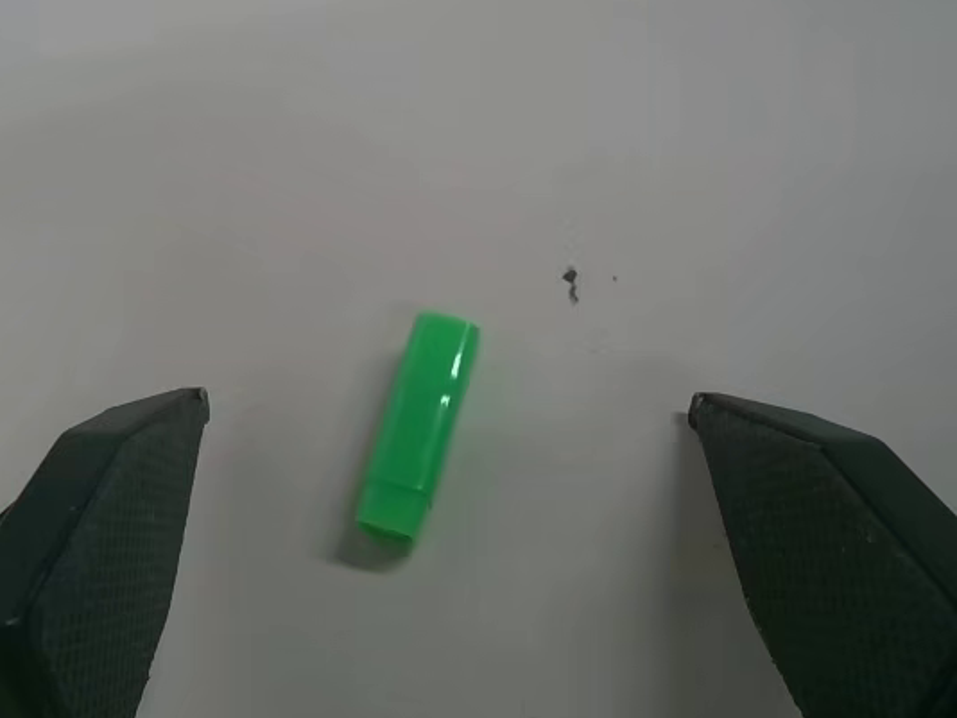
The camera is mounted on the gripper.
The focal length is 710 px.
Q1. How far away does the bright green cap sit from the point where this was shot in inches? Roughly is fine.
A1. 4 in

